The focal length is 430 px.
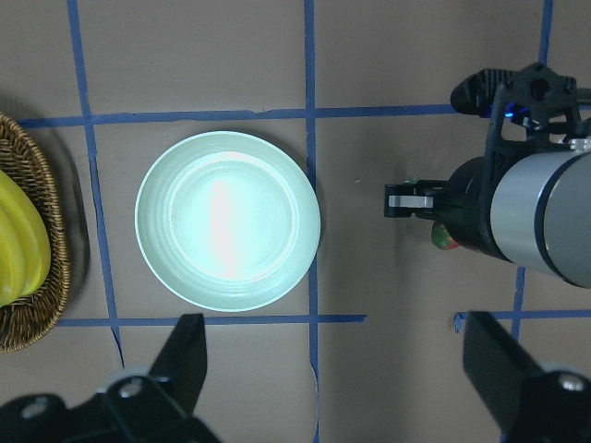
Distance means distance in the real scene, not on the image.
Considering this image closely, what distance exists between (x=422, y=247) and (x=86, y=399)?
45.1cm

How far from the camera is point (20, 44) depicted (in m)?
0.438

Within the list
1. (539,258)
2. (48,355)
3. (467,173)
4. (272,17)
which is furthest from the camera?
(48,355)

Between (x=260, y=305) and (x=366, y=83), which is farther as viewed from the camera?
(x=260, y=305)

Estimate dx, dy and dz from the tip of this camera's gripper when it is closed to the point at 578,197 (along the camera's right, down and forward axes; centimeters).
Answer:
(12.1, -4.9, 4.7)

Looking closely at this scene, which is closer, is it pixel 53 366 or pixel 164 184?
pixel 164 184

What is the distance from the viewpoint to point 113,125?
0.456 meters

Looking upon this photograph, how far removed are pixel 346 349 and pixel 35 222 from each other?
369 mm

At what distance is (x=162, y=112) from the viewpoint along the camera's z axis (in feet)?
1.485

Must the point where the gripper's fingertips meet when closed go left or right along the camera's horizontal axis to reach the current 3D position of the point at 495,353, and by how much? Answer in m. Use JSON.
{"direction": "right", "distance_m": 0.043}

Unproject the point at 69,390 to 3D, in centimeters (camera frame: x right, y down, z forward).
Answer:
(-29.0, 21.3, 53.5)

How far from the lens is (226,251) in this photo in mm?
482

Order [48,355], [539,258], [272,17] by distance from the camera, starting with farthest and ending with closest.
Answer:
[48,355], [272,17], [539,258]

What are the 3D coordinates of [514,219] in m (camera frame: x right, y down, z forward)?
(0.119, 0.000, 0.243)

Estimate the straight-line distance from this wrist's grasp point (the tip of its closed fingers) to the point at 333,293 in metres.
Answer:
0.345

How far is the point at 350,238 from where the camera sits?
1.590 ft

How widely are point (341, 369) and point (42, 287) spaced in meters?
0.358

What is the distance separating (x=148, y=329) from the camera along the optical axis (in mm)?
514

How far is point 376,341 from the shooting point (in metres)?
0.515

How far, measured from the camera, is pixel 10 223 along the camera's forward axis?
16.54 inches

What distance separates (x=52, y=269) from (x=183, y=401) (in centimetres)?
43.2

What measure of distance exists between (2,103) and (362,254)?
417mm

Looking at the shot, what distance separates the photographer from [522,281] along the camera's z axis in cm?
49.6

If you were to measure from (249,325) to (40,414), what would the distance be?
1.409 ft

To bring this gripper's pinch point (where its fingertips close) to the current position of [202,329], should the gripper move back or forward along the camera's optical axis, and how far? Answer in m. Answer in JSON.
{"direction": "back", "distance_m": 0.019}

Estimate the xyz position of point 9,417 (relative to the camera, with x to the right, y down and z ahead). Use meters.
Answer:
(-0.061, 0.041, 0.090)

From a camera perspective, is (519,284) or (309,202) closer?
(309,202)
